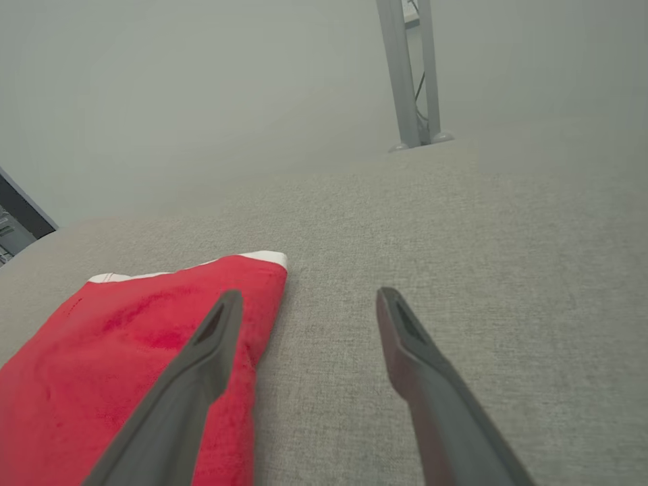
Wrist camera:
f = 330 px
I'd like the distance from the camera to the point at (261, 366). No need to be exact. 18 centimetres
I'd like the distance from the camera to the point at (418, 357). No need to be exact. 8 centimetres
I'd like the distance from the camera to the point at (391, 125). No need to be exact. 61 centimetres
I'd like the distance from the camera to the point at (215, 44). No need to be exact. 57 centimetres
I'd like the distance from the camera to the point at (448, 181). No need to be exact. 27 centimetres
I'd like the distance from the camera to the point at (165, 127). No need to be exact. 68 centimetres
